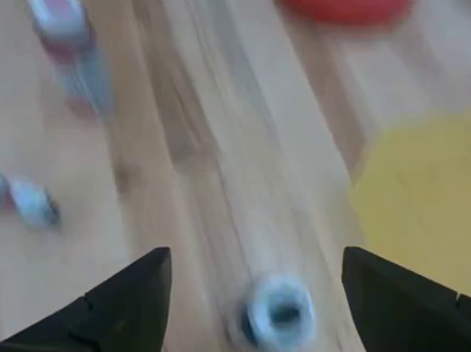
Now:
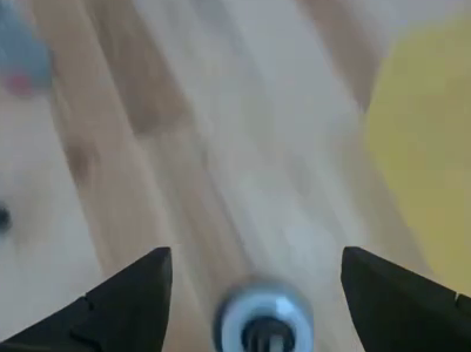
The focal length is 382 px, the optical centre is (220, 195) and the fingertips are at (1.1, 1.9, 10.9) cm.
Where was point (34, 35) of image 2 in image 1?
[105, 78]
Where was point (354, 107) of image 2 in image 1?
[343, 167]
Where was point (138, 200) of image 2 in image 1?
[167, 212]
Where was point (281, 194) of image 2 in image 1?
[280, 221]
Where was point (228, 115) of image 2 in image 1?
[246, 157]
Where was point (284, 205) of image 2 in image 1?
[282, 231]
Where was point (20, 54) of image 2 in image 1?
[95, 90]
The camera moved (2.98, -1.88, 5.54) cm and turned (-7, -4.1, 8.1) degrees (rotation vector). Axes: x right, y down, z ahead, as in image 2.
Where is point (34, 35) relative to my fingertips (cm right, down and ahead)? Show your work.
In image 1: (105, 78)
Lens distortion: small
Without the rotation = (105, 78) rotated by (7, 4.1, -8.1) degrees = (111, 44)
Parallax in x = 111 − 34 = 77 px
Pixels from centre = 111 − 220 = -109 px
Depth = (focal length × move right − pixels from centre × move ahead) / parallax = (382 × 2.98 − (-109) × 5.54) / 77 = (1138.36 − (-603.86)) / 77 = 1742.22 / 77 = 22.6 cm
Right of the camera ≈ -11.1 cm
Down from the camera ≈ -9.6 cm
Offset = (right, down, depth) − fingertips = (-11.1, -9.6, 22.6) − (1.1, 1.9, 10.9) = (-12.2, -11.5, 11.7) cm
Between the fingers? no
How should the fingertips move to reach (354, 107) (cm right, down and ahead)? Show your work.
In image 1: (343, 167)
Lens distortion: small
Without the rotation = (343, 167) rotated by (7, 4.1, -8.1) degrees = (368, 98)
Parallax in x = 368 − 354 = 14 px
Pixels from centre = 368 − 220 = 148 px
Depth = (focal length × move right − pixels from centre × move ahead) / parallax = (382 × 2.98 − 148 × 5.54) / 14 = (1138.36 − 819.92) / 14 = 318.44 / 14 = 22.7 cm
Right of the camera = (x − centre x) × depth / focal length = (354 − 220) × 22.7 / 382 = 8.0 cm
Down from the camera = (y − centre y) × depth / focal length = (107 − 195) × 22.7 / 382 = -5.2 cm
Offset = (right, down, depth) − fingertips = (8.0, -5.2, 22.7) − (1.1, 1.9, 10.9) = (6.9, -7.1, 11.8) cm
Between the fingers? no
